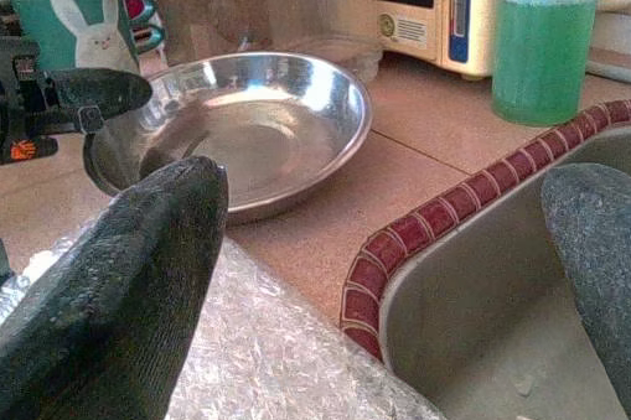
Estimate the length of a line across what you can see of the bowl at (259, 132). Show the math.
Real size ~ 15.6 cm
Endpoints: (94, 166), (368, 111)
Size in the image = sqrt((368 - 94)**2 + (166 - 111)**2) = 279 px
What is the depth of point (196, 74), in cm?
36.1
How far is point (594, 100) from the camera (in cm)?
37.6
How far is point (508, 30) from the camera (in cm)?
33.0
